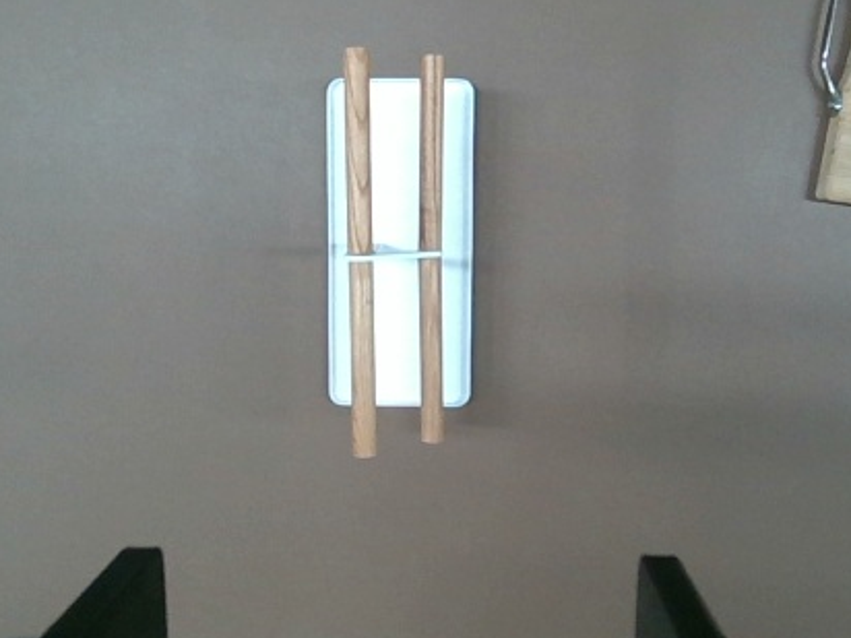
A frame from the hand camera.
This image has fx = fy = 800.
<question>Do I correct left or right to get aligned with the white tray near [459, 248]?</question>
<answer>right</answer>
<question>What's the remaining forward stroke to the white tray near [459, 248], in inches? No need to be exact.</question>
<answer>approx. 17 inches</answer>
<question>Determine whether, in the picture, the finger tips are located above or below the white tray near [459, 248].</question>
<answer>below</answer>
